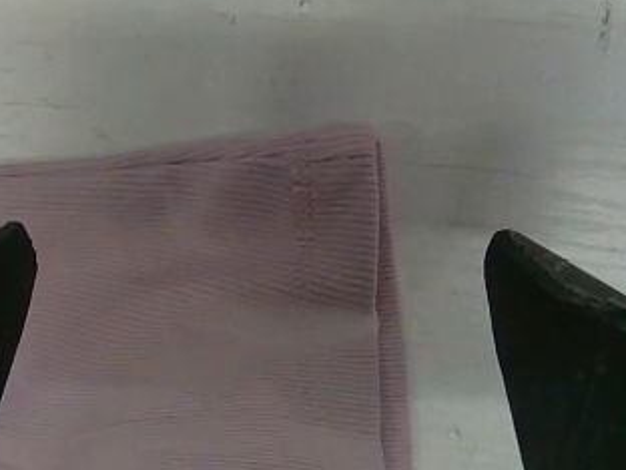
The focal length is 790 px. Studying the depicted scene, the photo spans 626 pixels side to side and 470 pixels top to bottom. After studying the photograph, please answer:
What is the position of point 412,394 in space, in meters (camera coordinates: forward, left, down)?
(0.204, -0.025, 0.040)

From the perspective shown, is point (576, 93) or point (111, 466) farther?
point (111, 466)

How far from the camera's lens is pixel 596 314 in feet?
0.339

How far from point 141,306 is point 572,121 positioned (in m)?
0.115

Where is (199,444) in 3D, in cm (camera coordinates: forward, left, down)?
(22.0, 3.1, 5.7)

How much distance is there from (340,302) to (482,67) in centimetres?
6.7

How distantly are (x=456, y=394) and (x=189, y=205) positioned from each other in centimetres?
8.1

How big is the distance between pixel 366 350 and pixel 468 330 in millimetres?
26

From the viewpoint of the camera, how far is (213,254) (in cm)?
19.5

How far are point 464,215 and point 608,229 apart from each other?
32 mm

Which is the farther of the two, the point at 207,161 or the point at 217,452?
the point at 217,452

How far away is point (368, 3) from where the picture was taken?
0.544 ft

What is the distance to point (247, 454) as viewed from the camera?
21.9 cm

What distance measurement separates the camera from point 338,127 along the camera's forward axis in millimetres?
178

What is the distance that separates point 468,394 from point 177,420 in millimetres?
78

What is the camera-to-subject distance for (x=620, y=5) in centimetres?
15.9

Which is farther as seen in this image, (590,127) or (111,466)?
(111,466)

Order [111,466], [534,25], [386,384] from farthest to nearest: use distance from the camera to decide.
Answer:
[111,466] → [386,384] → [534,25]

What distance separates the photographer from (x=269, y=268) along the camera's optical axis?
0.195 m

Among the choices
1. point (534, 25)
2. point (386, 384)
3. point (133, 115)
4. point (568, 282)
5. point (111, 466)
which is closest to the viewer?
point (568, 282)

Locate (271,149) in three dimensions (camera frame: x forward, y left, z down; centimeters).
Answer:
(18.2, 1.0, -2.0)

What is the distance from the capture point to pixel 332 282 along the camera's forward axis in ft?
0.637

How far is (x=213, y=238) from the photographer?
19.4 centimetres
